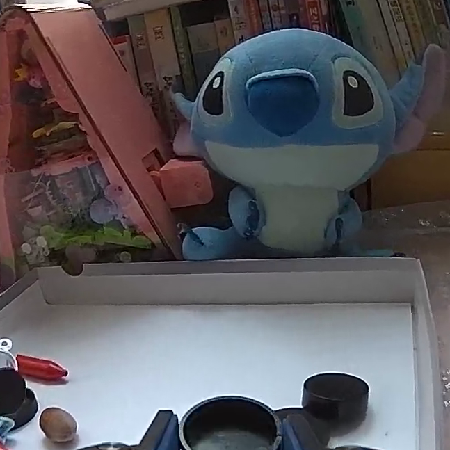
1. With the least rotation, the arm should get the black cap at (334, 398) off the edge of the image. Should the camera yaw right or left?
left
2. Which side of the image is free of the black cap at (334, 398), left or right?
left
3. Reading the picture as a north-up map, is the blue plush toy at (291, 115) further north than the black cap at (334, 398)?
yes
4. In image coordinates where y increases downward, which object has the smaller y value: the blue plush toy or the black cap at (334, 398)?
the blue plush toy
